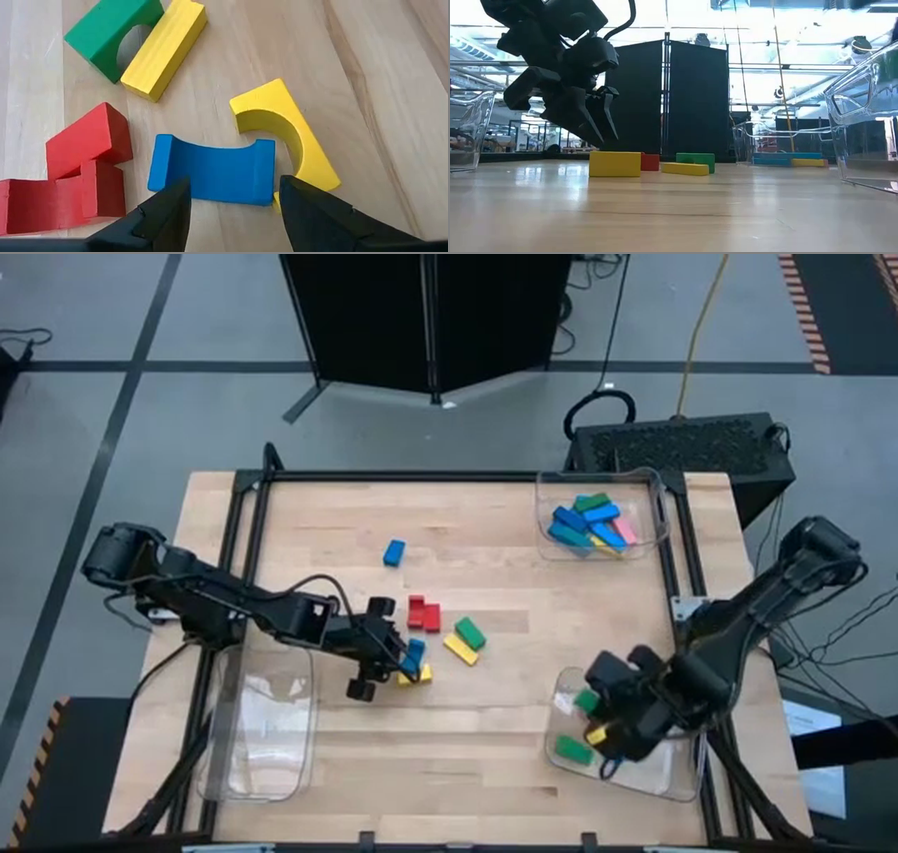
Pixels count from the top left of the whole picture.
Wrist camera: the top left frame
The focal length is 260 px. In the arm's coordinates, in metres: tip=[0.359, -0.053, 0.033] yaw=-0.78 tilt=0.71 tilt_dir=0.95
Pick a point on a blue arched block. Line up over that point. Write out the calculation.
Blue arched block: at (211, 169)
Where the gripper would land: (238, 200)
Gap right in the image ≈ -0.013 m
Gap up in the image ≈ 0.016 m
Image right, in the arm's axes = (cos(yaw), sin(yaw)) = (cos(-0.78), sin(-0.78)) = (0.711, -0.703)
Image up, in the arm's axes = (-sin(yaw), cos(yaw)) = (0.703, 0.711)
Move = gap right · image right + gap up · image up = -0.013 · (0.711, -0.703) + 0.016 · (0.703, 0.711) = (0.002, 0.021) m
New position = tip + move = (0.359, -0.053) + (0.002, 0.021) = (0.361, -0.032) m
Length of the move = √(0.002² + 0.021²) = 0.021 m
Lined up before moving (within 0.02 m)? 0.021 ≥ 0.02, so no
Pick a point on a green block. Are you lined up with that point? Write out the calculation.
Green block: at (110, 32)
Where the gripper would land: (238, 200)
Gap right in the image ≈ -0.072 m
Gap up in the image ≈ 0.100 m
Image right, in the arm's axes = (cos(yaw), sin(yaw)) = (cos(-0.78), sin(-0.78)) = (0.711, -0.703)
Image up, in the arm's axes = (-sin(yaw), cos(yaw)) = (0.703, 0.711)
Move = gap right · image right + gap up · image up = -0.072 · (0.711, -0.703) + 0.100 · (0.703, 0.711) = (0.019, 0.122) m
New position = tip + move = (0.359, -0.053) + (0.019, 0.122) = (0.378, 0.069) m
Length of the move = √(0.019² + 0.122²) = 0.123 m
Lined up (within 0.02 m)? 0.123 ≥ 0.02, so no
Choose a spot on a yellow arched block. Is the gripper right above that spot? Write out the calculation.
Yellow arched block: at (285, 136)
Where the gripper would land: (238, 200)
Gap right in the image ≈ 0.028 m
Gap up in the image ≈ 0.034 m
Image right, in the arm's axes = (cos(yaw), sin(yaw)) = (cos(-0.78), sin(-0.78)) = (0.711, -0.703)
Image up, in the arm's axes = (-sin(yaw), cos(yaw)) = (0.703, 0.711)
Move = gap right · image right + gap up · image up = 0.028 · (0.711, -0.703) + 0.034 · (0.703, 0.711) = (0.044, 0.004) m
New position = tip + move = (0.359, -0.053) + (0.044, 0.004) = (0.403, -0.049) m
Length of the move = √(0.044² + 0.004²) = 0.044 m
Lined up (within 0.02 m)? 0.044 ≥ 0.02, so no
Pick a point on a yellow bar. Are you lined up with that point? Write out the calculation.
Yellow bar: at (163, 49)
Where the gripper would land: (238, 200)
Gap right in the image ≈ -0.043 m
Gap up in the image ≈ 0.096 m
Image right, in the arm's axes = (cos(yaw), sin(yaw)) = (cos(-0.78), sin(-0.78)) = (0.711, -0.703)
Image up, in the arm's axes = (-sin(yaw), cos(yaw)) = (0.703, 0.711)
Move = gap right · image right + gap up · image up = -0.043 · (0.711, -0.703) + 0.096 · (0.703, 0.711) = (0.037, 0.098) m
New position = tip + move = (0.359, -0.053) + (0.037, 0.098) = (0.396, 0.045) m
Length of the move = √(0.037² + 0.098²) = 0.105 m
Lined up (within 0.02 m)? 0.105 ≥ 0.02, so no
